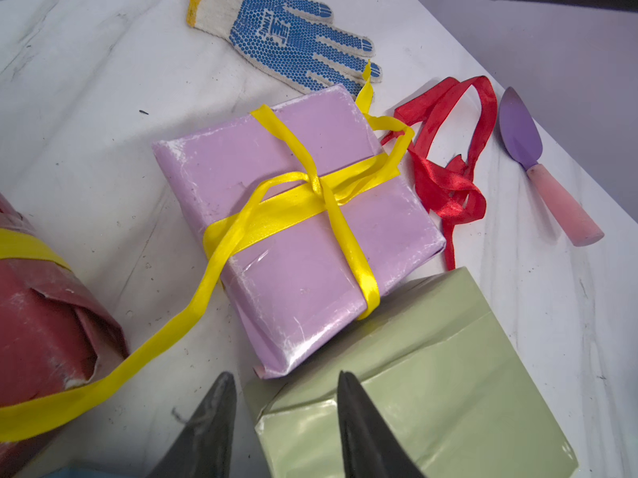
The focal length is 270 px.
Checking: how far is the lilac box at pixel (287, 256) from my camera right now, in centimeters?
14.4 centimeters.
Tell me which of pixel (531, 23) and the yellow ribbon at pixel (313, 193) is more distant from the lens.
Pixel (531, 23).
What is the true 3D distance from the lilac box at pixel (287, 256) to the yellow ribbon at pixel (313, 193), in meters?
0.040 meters.
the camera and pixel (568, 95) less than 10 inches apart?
No.
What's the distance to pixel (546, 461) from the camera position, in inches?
7.0 inches.
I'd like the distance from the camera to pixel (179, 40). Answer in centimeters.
25.3 centimeters.
